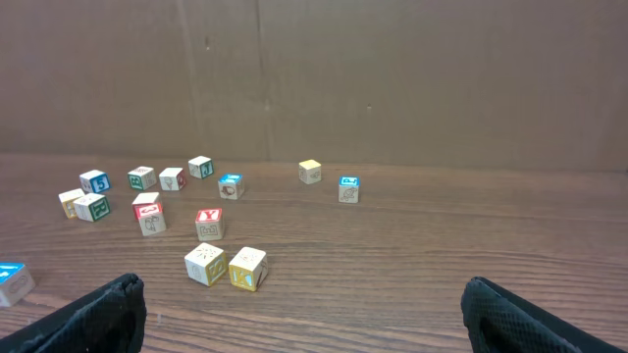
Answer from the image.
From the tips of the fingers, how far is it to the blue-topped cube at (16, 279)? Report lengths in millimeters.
389 millimetres.
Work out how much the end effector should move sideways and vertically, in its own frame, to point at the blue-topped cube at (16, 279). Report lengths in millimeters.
305 millimetres left, 163 millimetres down.
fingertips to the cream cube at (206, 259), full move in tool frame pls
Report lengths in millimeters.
112 millimetres left, 149 millimetres down, 196 millimetres forward.
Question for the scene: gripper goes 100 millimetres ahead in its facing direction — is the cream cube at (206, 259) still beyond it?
yes
